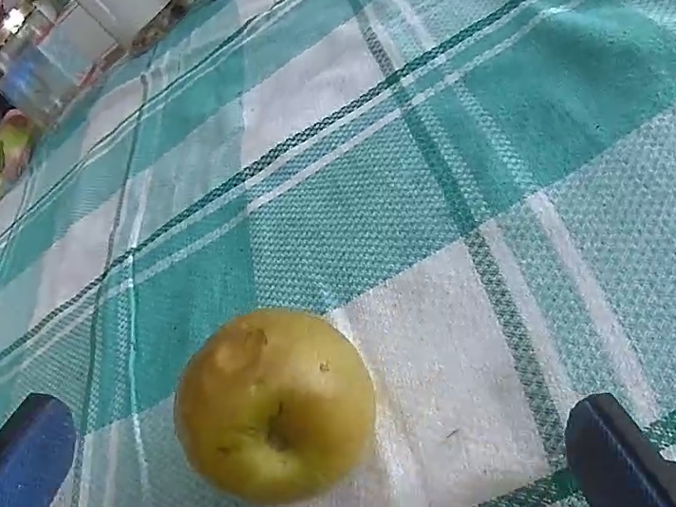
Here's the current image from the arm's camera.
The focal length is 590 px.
Input: Range to the yellow-green apple at (273, 404)?
[A] 12.0 centimetres
[B] 7.2 centimetres
[C] 20.2 centimetres
[D] 4.3 centimetres
Output: A
Input: How wide is the yellow-green apple at (273, 404) where the fingers would close on it?
[A] 2.6 centimetres
[B] 4.7 centimetres
Output: B
